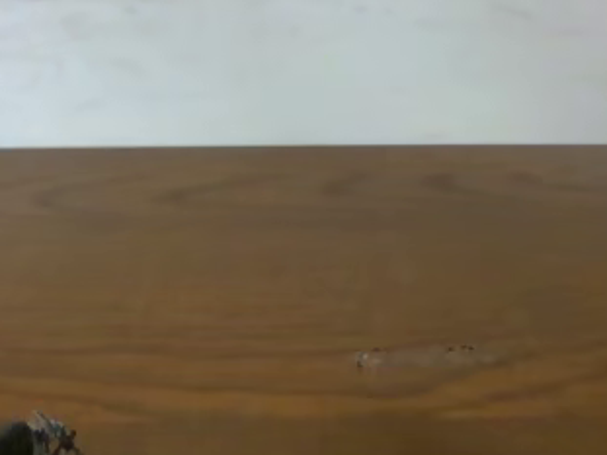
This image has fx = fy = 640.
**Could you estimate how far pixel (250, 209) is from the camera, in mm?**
approx. 514 millimetres

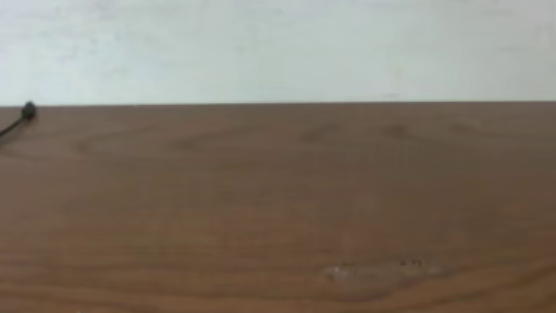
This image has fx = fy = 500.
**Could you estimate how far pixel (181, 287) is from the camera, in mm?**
approx. 351 millimetres

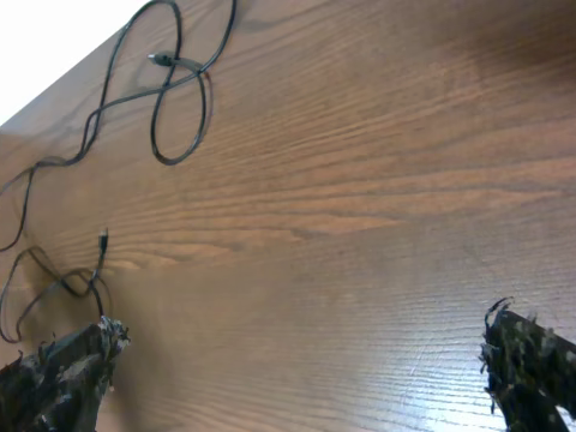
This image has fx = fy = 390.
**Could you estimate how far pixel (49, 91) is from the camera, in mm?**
approx. 685 millimetres

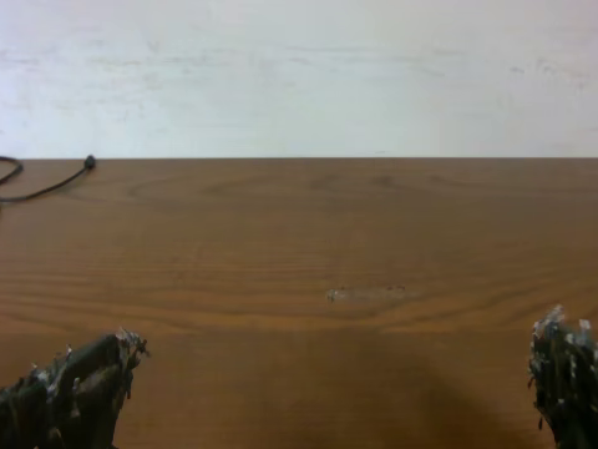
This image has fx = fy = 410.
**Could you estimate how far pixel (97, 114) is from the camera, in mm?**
approx. 596 millimetres

